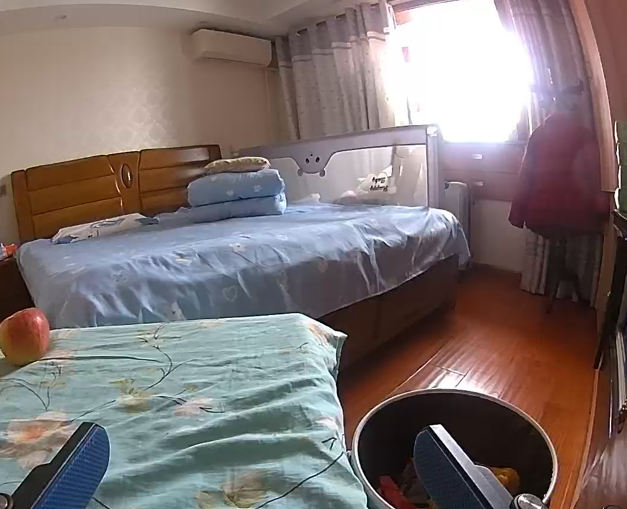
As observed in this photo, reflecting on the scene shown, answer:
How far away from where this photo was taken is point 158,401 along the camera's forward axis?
1.083 ft

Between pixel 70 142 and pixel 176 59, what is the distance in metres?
1.21

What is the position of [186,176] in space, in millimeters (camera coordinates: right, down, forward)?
(-1030, -679, 2882)

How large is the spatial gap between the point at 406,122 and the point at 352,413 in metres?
2.33

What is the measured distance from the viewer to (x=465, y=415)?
0.36 meters

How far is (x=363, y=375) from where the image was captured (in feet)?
4.13

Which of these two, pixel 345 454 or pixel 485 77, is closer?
pixel 345 454

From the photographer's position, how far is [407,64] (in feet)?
8.85

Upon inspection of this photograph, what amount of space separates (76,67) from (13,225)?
1330 millimetres

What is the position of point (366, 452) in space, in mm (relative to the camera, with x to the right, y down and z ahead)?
(55, 182, 306)

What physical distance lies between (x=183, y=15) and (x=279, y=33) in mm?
1032

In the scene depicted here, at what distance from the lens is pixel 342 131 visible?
10.064 feet

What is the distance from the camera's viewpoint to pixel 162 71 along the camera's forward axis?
2698 millimetres

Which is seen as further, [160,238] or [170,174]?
[170,174]

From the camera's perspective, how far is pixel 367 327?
1.25 meters

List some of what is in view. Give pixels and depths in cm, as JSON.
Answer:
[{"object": "black trash bin", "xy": [541, 440], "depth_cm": 27.3}]

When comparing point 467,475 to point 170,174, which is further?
point 170,174

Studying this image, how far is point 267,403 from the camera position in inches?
12.98
